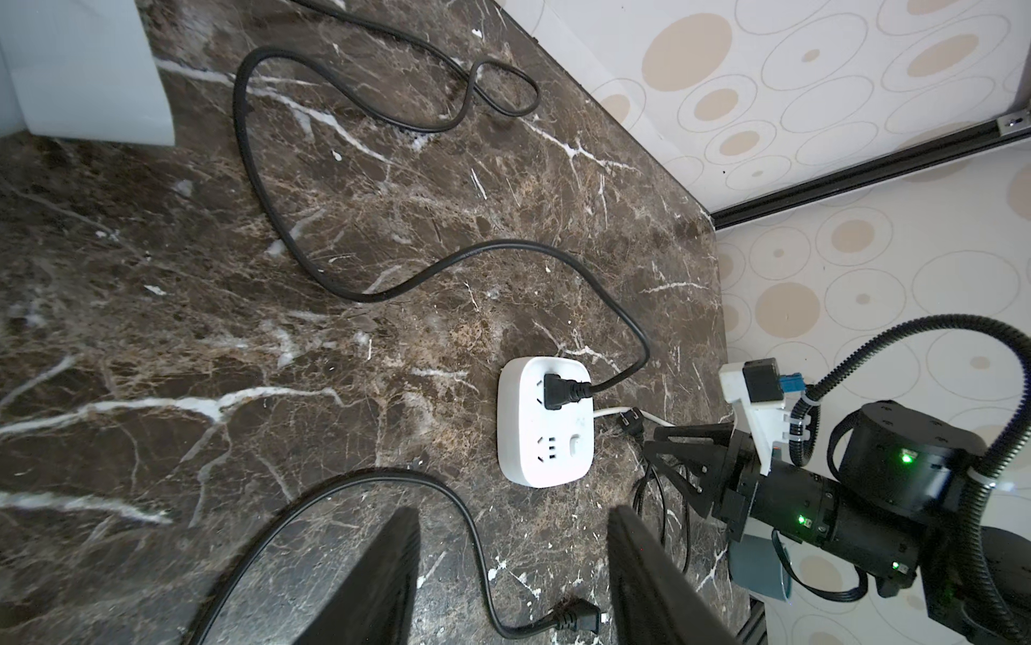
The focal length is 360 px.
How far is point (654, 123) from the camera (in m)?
0.57
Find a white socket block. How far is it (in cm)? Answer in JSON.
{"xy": [545, 439], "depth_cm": 29.0}
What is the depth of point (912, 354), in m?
0.59
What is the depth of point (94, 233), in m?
0.16
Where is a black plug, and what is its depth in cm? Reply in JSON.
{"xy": [564, 391], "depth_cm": 29.5}
